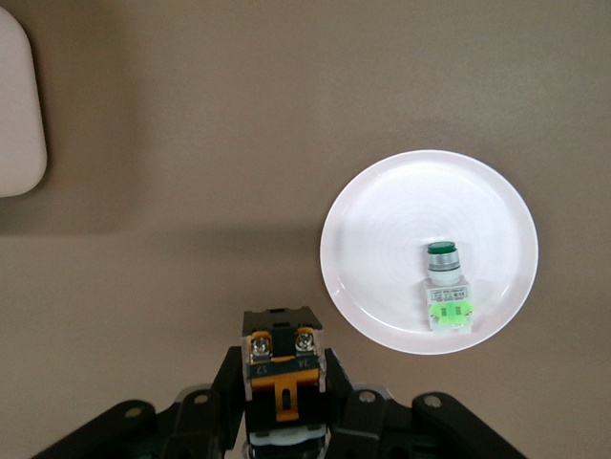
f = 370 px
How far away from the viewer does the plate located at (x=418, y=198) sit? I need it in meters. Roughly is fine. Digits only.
0.33
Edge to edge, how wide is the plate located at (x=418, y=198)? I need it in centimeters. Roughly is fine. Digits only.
19
